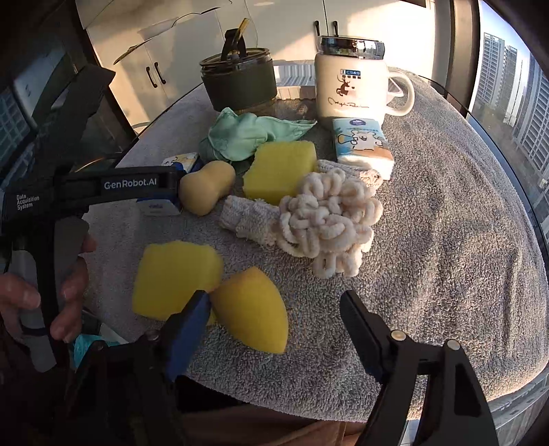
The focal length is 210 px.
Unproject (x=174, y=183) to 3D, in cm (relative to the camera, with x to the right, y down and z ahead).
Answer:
(-7.9, -4.3, 14.9)

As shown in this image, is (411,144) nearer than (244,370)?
No

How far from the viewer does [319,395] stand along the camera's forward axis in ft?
0.319

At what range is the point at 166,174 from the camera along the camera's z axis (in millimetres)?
137

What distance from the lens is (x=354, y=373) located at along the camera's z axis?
101 millimetres

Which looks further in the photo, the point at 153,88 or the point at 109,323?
the point at 153,88

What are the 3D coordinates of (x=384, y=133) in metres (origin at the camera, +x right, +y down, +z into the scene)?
(0.136, -0.131, 0.213)

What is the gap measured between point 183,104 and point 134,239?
39.7 cm

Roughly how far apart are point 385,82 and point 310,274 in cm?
21.8

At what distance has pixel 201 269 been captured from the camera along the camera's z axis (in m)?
0.129

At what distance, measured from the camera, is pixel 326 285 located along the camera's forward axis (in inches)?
5.26

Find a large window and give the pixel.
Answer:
[508,79]

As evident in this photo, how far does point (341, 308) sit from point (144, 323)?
0.149 meters

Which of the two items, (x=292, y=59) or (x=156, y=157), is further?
(x=292, y=59)

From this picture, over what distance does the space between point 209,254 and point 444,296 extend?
0.559ft

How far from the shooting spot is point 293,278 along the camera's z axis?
0.140 m

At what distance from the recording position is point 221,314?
0.351ft

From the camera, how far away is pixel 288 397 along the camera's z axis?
0.328 feet
